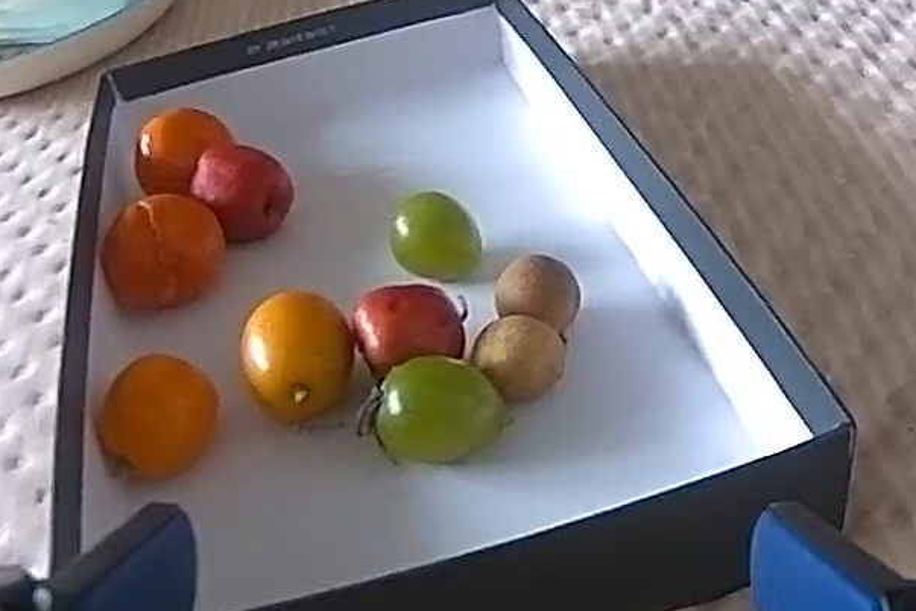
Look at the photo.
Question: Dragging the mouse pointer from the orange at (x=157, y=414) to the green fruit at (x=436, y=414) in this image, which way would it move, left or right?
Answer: Right

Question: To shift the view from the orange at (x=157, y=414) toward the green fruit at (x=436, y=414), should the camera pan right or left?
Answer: Right

